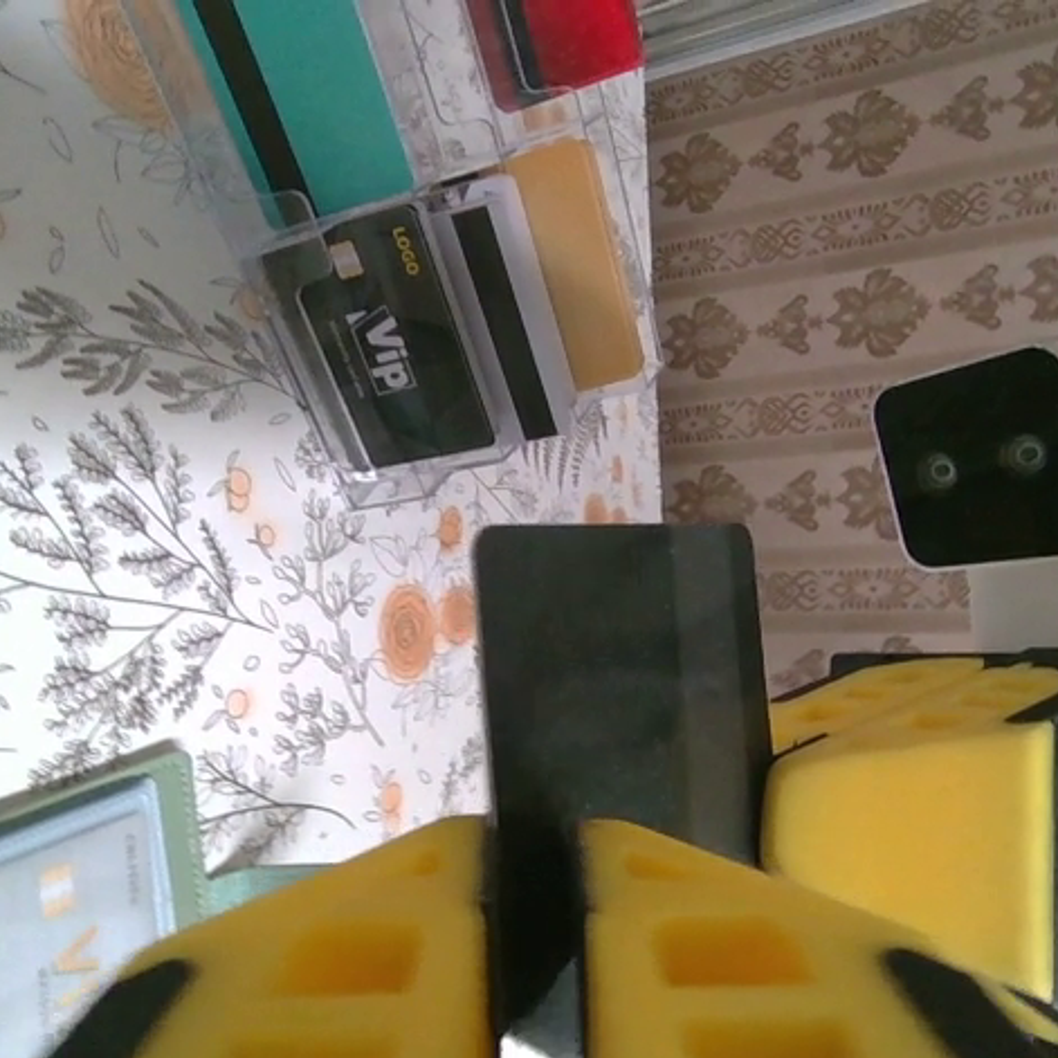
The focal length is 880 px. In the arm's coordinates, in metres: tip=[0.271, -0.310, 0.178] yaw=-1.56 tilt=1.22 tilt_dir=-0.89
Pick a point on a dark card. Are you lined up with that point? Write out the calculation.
Dark card: pixel (616, 675)
Going straight down, the gripper lands at: (536, 860)
Error right in the picture ≈ 0.009 m
Error up in the picture ≈ 0.020 m
Picture right, in the arm's axes = (cos(yaw), sin(yaw)) = (cos(-1.56), sin(-1.56)) = (0.011, -1.000)
Picture up, in the arm's axes = (-sin(yaw), cos(yaw)) = (1.000, 0.011)
Move = error right × picture right + error up × picture up = 0.009 × (0.011, -1.000) + 0.020 × (1.000, 0.011) = (0.020, -0.009) m
Goal = tip + move = (0.271, -0.310) + (0.020, -0.009) = (0.291, -0.319) m
Distance to move = √(0.020² + (-0.009)²) = 0.022 m
Lined up (within 0.02 m)? 0.022 ≥ 0.02, so no
